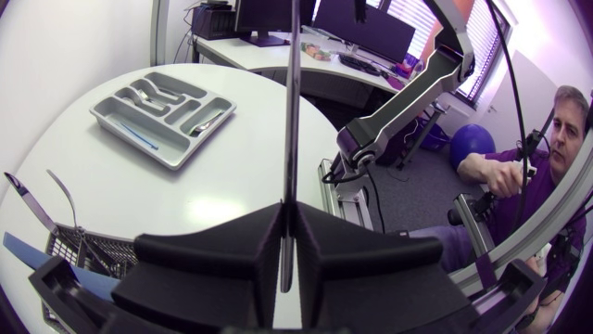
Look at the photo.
**Tell me the distance from the viewpoint to the point at (180, 55).**
1.25 meters

**Is the point at (447, 137) more than 3.2 meters from where the picture was taken?**
no

**Say the depth of the point at (194, 42).**
1.13 meters

**In this picture, how far from the camera is the point at (317, 88)?**
2.31 meters

**Can you tell how far the point at (334, 114) is from the camera?**
2.18 meters

**Estimate the distance between the camera and the point at (271, 19).**
1.13 meters

**Where along the depth axis is the point at (208, 96), counting from the camera?**
0.56 meters

**Distance of the point at (208, 96) relative to the point at (180, 55)?**
1.03 meters

